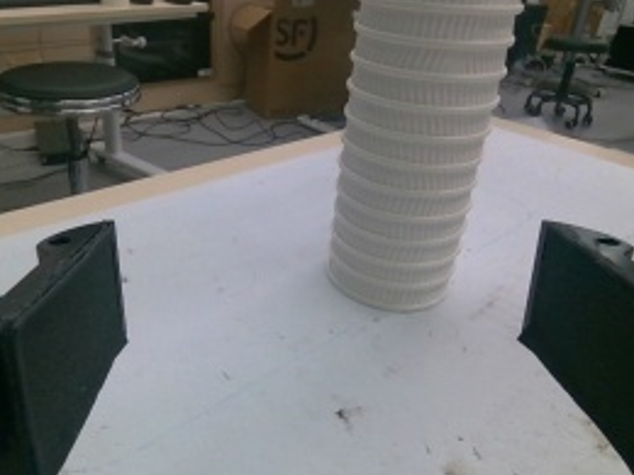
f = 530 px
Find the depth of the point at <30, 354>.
From the look of it, the point at <30, 354> is 0.066 m from the camera.

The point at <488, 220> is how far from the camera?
The distance from the camera to the point at <488, 220> comes out to 0.432 m.

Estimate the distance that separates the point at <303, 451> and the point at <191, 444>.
A straight line from the point at <303, 451> to the point at <191, 444> would be 0.047 m long.

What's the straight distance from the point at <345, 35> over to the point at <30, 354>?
Going straight from the point at <345, 35> to the point at <30, 354> covers 2.847 m.

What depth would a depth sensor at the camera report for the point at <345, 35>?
Relative to the camera, the point at <345, 35> sits at a depth of 2.710 m.

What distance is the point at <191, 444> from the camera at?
Along the camera's viewing axis, the point at <191, 444> is 0.216 m out.

